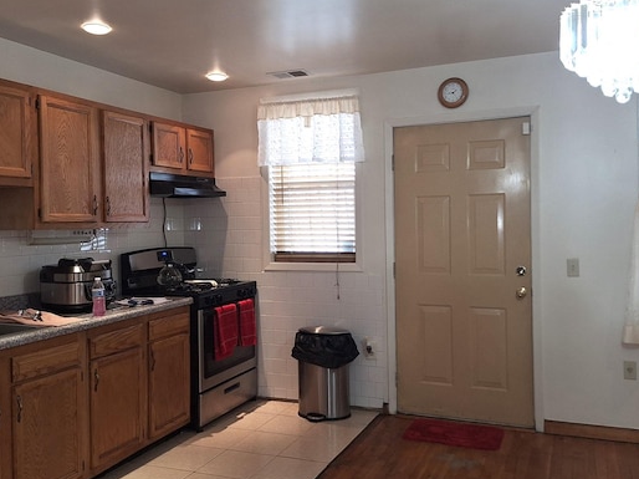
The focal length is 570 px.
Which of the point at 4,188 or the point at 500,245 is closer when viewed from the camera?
the point at 4,188

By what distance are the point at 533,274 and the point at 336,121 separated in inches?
70.2

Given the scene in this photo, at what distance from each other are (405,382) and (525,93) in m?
2.18

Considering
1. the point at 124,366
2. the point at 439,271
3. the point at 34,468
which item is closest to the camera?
the point at 34,468

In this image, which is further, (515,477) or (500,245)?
(500,245)

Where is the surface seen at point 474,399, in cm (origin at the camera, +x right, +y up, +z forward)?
(108, -112, 396)

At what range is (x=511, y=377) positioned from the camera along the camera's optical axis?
3846 millimetres

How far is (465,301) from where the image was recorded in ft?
13.0

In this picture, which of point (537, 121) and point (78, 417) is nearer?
point (78, 417)

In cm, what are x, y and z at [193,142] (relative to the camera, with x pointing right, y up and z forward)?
(-98, 75, 447)

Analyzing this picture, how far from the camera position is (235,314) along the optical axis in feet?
13.7

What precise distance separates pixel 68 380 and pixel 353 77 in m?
2.78

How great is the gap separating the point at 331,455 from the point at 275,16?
8.37ft

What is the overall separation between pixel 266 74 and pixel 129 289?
1.85m

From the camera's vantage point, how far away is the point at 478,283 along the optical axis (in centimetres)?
392

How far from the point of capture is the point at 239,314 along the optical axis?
13.9 ft

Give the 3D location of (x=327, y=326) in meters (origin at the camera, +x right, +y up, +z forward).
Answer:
(0.06, -0.66, 4.36)

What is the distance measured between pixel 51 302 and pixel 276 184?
189cm

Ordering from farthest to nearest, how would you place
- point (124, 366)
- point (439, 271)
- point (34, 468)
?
1. point (439, 271)
2. point (124, 366)
3. point (34, 468)

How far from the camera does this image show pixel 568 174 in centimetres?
364

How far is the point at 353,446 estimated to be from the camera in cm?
362

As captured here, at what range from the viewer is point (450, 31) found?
3282 mm

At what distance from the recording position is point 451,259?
399cm
